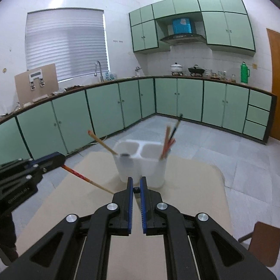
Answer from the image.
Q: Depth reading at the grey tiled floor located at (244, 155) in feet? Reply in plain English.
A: 3.9 ft, roughly.
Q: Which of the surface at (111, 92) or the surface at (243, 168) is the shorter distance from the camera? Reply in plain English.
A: The surface at (243, 168), by the look of it.
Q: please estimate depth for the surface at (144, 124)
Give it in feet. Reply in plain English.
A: 7.2 ft from the camera.
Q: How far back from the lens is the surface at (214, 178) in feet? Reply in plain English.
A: 1.2 ft, roughly.
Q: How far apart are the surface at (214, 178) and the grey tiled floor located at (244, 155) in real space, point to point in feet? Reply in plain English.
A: Best guess: 4.2 ft.
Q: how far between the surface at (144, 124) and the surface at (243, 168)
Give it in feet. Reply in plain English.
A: 5.3 ft
